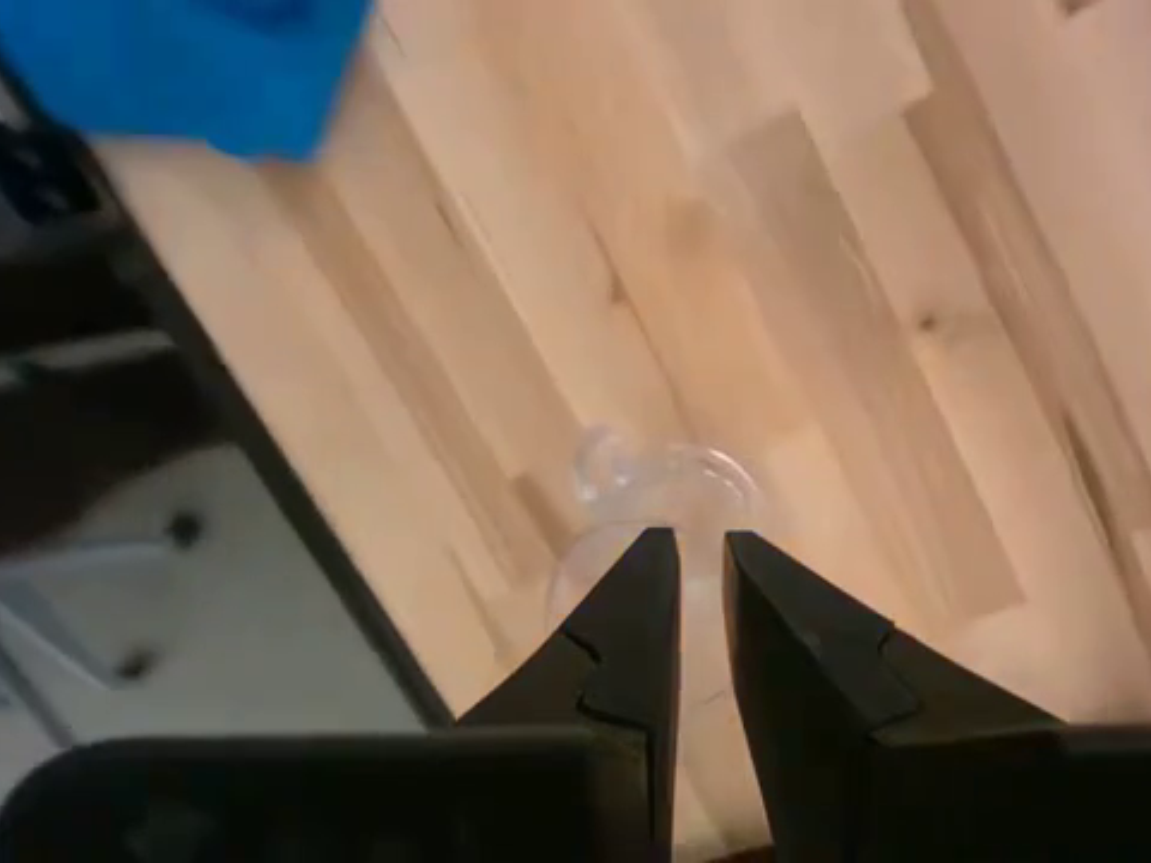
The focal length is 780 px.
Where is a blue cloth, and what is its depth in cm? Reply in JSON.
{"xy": [207, 70], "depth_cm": 28.6}
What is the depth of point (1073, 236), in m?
0.273
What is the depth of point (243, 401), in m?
0.359
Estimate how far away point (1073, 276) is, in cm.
27.7
